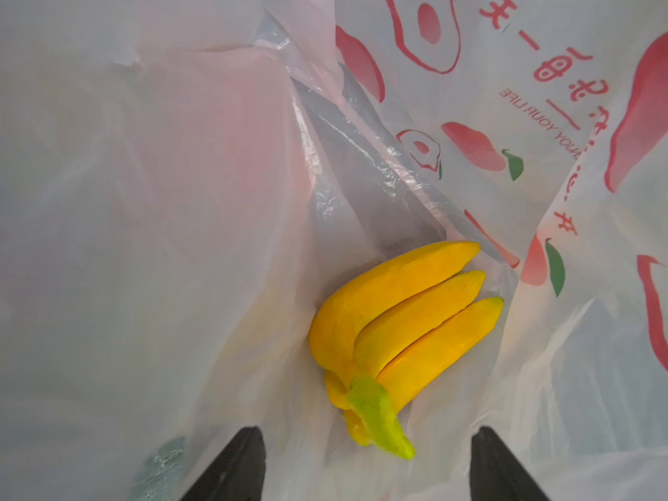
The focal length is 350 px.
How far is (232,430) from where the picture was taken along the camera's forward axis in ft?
0.785

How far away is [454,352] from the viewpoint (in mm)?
257

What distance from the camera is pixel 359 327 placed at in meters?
0.245

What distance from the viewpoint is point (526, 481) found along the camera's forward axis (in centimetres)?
7.0

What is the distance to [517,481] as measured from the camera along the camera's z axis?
0.070 meters

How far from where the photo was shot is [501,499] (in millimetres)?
69

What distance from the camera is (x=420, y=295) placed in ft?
0.861

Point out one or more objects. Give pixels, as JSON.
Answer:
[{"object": "bag", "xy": [611, 117]}]
